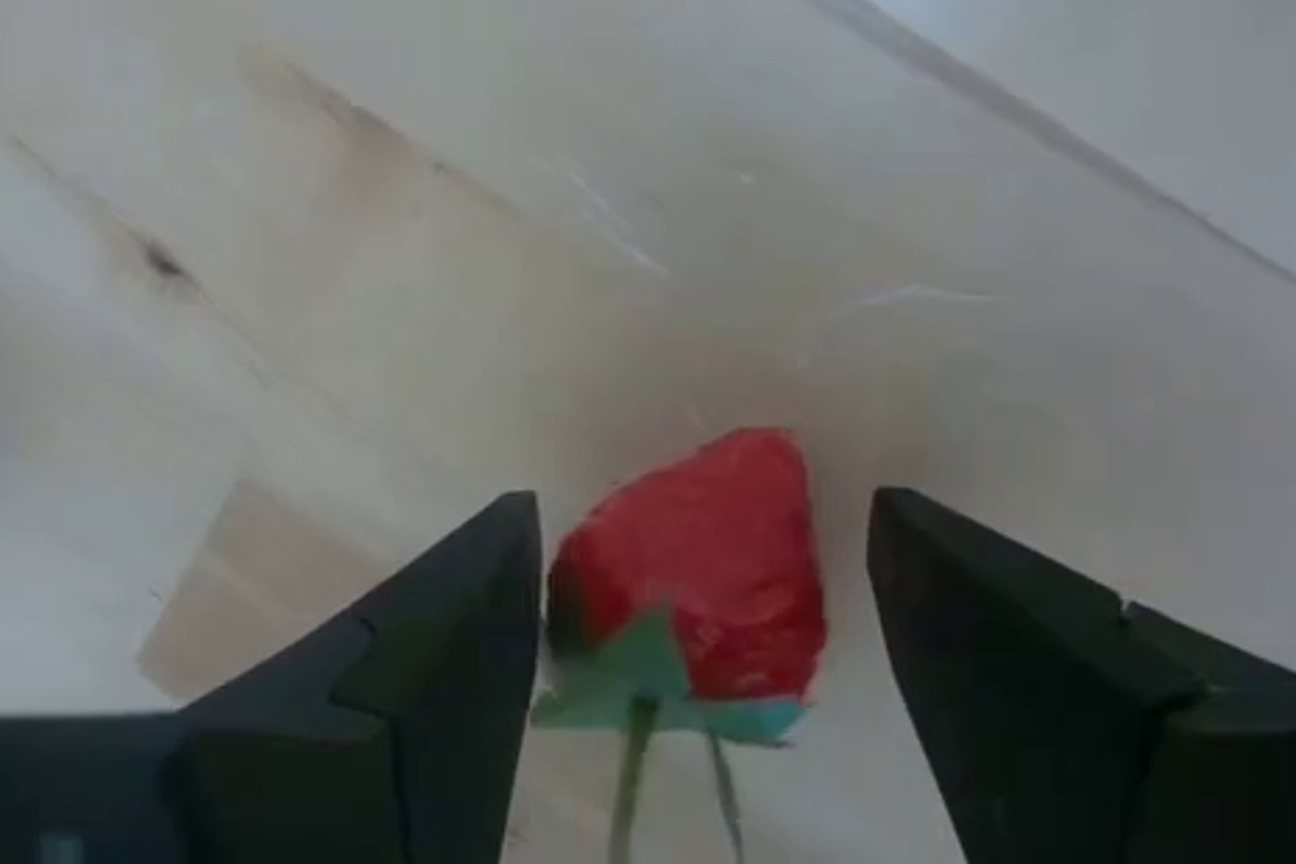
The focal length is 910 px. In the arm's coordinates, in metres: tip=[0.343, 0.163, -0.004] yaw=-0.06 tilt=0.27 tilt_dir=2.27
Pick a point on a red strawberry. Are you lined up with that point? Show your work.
Red strawberry: pixel (689, 564)
Spot straight below the gripper: (709, 520)
Error right in the picture ≈ 0.000 m
Error up in the picture ≈ 0.002 m
Picture right, in the arm's axes = (cos(yaw), sin(yaw)) = (cos(-0.06), sin(-0.06)) = (0.998, -0.060)
Picture up, in the arm's axes = (-sin(yaw), cos(yaw)) = (0.060, 0.998)
Move = error right × picture right + error up × picture up = 0.000 × (0.998, -0.060) + 0.002 × (0.060, 0.998) = (0.000, 0.002) m
Goal = tip + move = (0.343, 0.163) + (0.000, 0.002) = (0.343, 0.165) m
Distance to move = √(0.000² + 0.002²) = 0.002 m
Lined up (within 0.02 m)? 0.002 < 0.02, so yes
